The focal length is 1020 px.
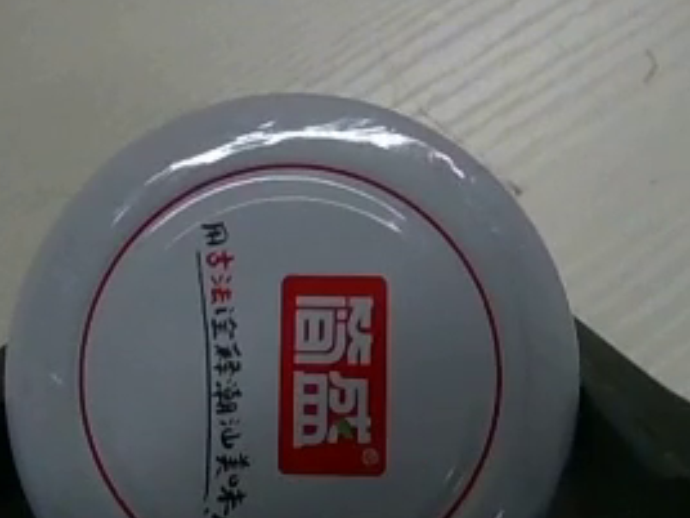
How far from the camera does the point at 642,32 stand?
204 millimetres

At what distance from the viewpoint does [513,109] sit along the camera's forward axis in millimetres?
203

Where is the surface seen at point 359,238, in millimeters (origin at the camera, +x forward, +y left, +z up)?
(98, -1, 2)

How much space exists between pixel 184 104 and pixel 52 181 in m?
0.03

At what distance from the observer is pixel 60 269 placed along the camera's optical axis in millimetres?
100

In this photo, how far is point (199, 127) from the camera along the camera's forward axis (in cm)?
10.2

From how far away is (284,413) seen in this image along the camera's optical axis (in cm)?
9.7

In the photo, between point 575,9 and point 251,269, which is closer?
point 251,269

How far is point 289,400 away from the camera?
97mm

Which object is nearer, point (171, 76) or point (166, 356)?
point (166, 356)

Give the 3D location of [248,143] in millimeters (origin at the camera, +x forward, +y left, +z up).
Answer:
(100, 10, 12)

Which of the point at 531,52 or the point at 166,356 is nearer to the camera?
the point at 166,356

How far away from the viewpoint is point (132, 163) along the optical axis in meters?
0.10

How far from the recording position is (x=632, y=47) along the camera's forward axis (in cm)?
20.3

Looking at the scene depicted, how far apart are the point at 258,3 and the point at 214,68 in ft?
0.05

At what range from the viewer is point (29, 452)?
0.10 metres

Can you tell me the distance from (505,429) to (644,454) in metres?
0.01

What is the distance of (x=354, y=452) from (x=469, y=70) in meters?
0.12

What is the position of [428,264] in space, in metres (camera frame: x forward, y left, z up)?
(0.099, -0.008, 0.000)
